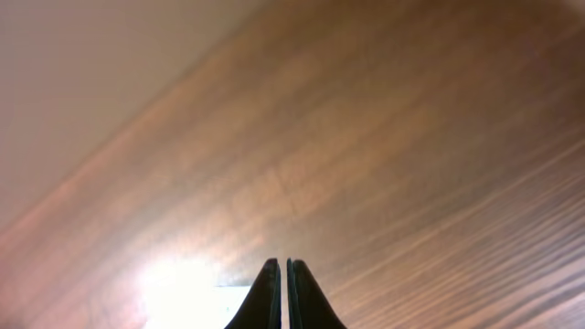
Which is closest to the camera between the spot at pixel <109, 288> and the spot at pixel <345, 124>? the spot at pixel <345, 124>
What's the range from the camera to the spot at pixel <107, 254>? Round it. ~59 cm
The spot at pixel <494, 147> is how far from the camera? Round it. ~40 cm
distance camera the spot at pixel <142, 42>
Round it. ~51 cm
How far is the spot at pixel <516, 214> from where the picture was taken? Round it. ~38 cm
